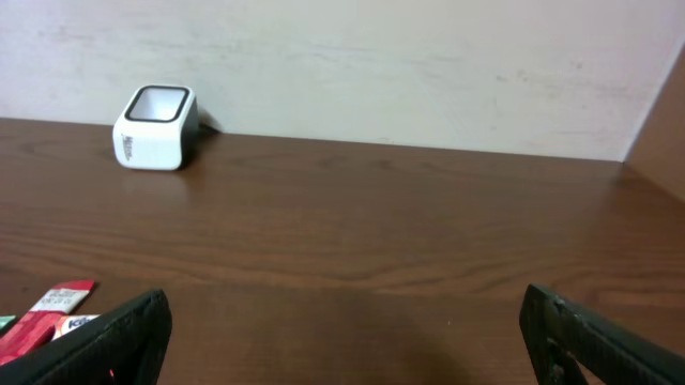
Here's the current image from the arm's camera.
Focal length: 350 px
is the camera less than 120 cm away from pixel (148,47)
Yes

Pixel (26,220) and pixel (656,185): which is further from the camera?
That's pixel (656,185).

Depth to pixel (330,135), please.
It's roughly 59.7 cm from the lens.

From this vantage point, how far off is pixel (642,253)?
38.8 cm.

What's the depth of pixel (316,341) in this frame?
I'd estimate 26.7 cm.

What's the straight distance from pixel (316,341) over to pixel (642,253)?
They're about 38.2 cm apart.

